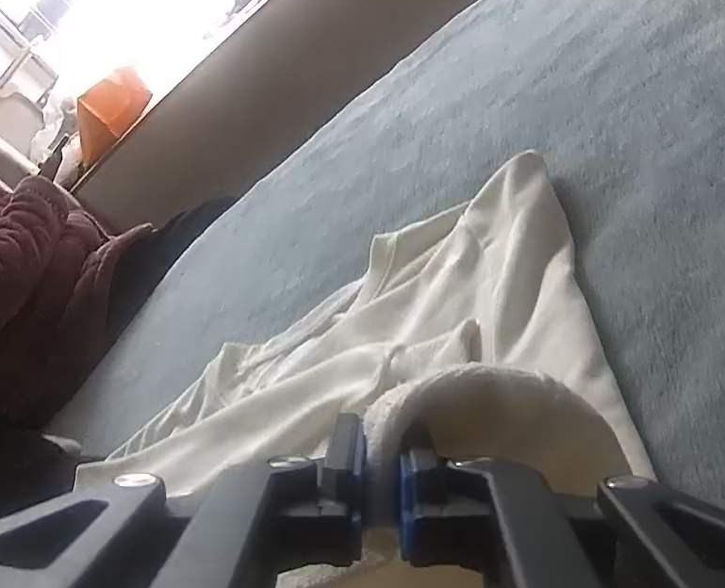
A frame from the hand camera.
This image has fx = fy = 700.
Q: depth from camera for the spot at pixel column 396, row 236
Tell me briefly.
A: About 509 mm.
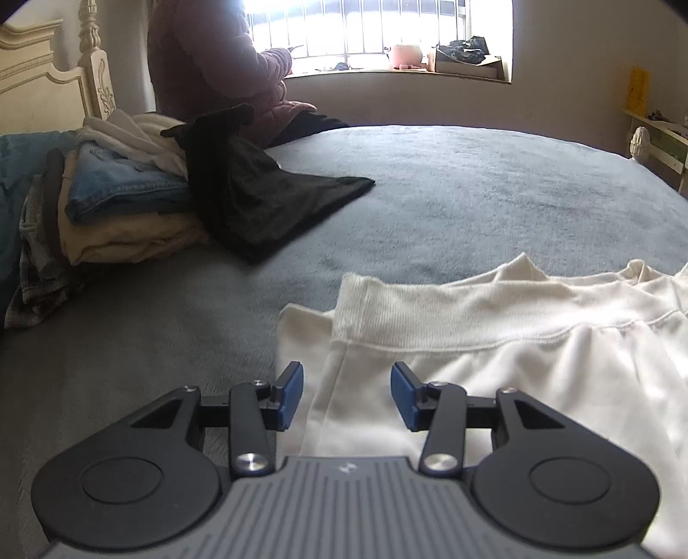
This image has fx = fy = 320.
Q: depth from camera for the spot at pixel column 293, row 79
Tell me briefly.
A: About 1296 mm.
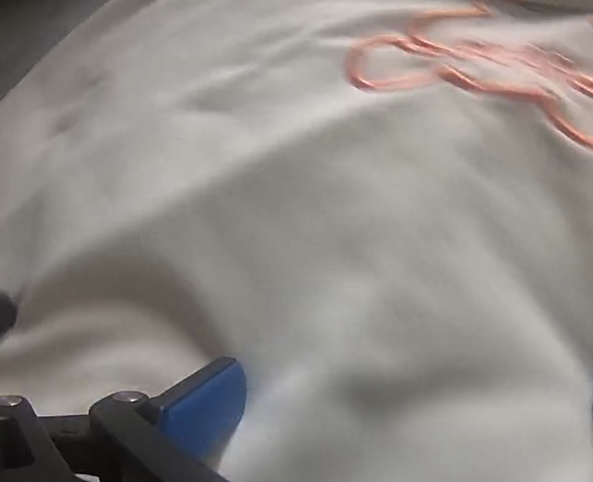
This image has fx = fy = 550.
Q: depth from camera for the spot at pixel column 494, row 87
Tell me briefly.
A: About 202 mm.
